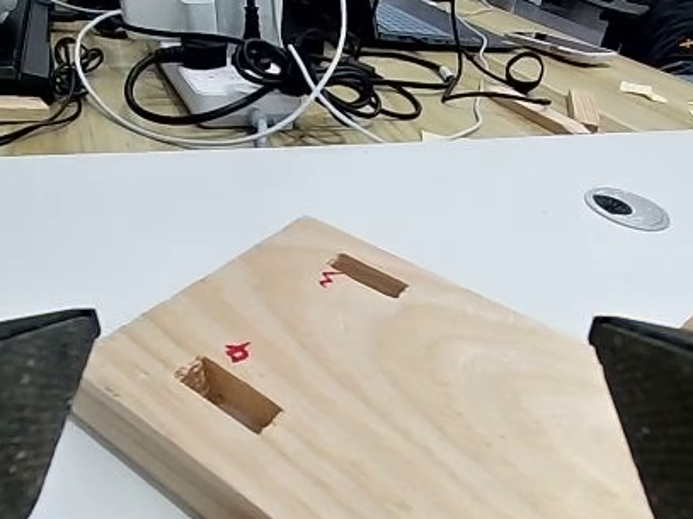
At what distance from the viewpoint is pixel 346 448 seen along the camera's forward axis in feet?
0.503

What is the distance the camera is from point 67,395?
0.085 meters

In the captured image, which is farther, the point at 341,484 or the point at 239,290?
the point at 239,290

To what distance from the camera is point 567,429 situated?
171 mm

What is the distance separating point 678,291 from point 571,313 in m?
0.088

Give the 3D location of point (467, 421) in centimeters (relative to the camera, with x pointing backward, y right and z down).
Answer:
(-16.8, 4.1, 5.4)

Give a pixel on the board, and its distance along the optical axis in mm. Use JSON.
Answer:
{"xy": [416, 421], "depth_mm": 165}

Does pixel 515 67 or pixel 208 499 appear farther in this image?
pixel 515 67

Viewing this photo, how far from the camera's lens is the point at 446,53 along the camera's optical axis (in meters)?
0.745

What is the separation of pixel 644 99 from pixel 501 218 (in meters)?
0.505

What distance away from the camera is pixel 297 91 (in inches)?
17.10

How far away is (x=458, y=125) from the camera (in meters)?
0.538

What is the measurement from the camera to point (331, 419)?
0.529 feet

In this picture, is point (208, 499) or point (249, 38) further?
point (249, 38)

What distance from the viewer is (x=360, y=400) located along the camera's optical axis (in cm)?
17.0

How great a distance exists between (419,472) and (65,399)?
0.104 meters

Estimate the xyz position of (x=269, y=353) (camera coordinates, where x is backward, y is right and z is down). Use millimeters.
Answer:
(-182, -28, 34)
